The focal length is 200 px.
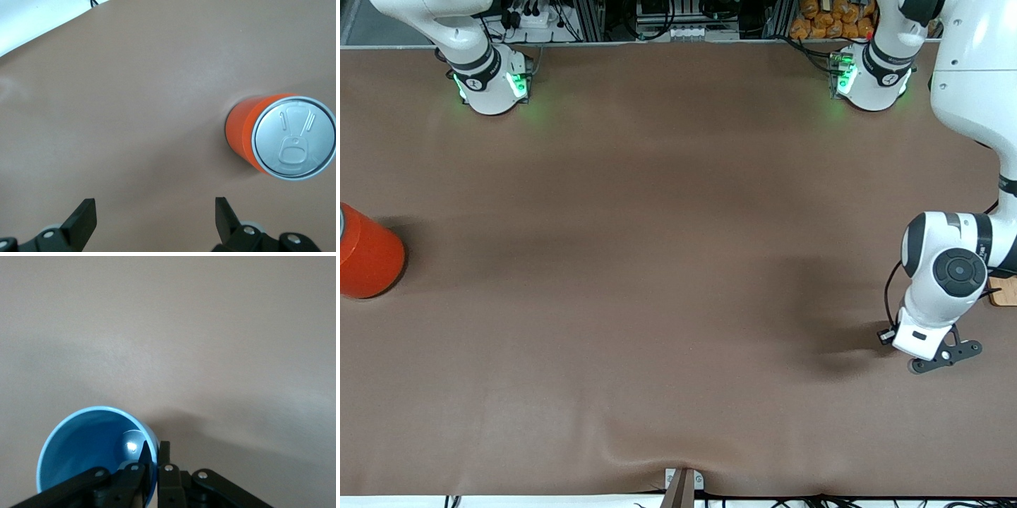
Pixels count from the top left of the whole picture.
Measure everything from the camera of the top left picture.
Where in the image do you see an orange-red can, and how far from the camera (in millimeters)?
(246,134), 415 millimeters

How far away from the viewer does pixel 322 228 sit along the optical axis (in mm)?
604

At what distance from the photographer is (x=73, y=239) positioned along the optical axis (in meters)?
0.116

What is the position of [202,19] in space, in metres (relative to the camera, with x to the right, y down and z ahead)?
(0.094, -0.301, 0.567)

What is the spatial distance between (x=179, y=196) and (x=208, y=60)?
0.414 m

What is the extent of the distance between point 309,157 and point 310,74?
0.965ft

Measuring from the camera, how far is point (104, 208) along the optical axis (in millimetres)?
646

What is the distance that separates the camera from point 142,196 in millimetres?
634

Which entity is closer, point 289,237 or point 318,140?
point 289,237

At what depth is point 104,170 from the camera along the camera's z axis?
63.3 centimetres

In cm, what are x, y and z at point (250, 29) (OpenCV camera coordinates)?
(22.5, -27.1, 56.1)

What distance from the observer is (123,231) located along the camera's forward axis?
650 mm

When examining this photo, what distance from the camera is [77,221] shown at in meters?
0.121

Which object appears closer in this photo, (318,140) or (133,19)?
(318,140)

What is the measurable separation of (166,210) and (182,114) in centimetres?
30.5

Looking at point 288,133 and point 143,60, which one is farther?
point 143,60

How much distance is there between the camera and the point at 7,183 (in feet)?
2.170

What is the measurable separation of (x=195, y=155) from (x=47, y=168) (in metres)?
0.474
